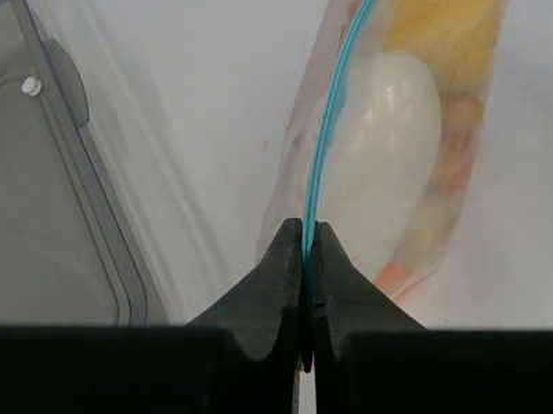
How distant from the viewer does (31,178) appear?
48.0 centimetres

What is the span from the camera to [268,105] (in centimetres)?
43.4

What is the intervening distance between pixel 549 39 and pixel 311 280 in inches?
14.37

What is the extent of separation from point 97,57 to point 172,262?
0.747ft

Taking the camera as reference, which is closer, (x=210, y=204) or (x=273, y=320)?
(x=273, y=320)

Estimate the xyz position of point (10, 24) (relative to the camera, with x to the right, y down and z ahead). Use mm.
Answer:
(-273, -189, 561)

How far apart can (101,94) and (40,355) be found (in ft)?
1.62

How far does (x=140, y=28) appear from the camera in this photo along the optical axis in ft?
1.67

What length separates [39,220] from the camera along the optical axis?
1.514 feet

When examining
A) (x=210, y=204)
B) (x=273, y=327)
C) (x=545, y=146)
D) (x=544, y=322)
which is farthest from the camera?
(x=210, y=204)

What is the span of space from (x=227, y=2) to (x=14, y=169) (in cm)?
24.1

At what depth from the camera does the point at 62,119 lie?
47.4cm

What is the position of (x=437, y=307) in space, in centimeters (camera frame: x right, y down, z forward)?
(10.3, 6.4, 34.1)

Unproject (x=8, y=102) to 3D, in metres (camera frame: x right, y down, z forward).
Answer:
(-0.252, -0.099, 0.521)

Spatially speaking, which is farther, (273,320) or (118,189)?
(118,189)

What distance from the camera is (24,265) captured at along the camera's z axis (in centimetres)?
45.0

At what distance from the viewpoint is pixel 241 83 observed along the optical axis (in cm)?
45.1

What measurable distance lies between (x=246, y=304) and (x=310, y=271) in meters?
0.02

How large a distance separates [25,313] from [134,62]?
23.1 cm

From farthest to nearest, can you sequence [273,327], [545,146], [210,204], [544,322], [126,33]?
[126,33]
[210,204]
[545,146]
[544,322]
[273,327]

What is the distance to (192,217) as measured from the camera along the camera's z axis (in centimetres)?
42.0

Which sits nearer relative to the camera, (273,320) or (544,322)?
(273,320)

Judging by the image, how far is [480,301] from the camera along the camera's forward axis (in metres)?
0.33
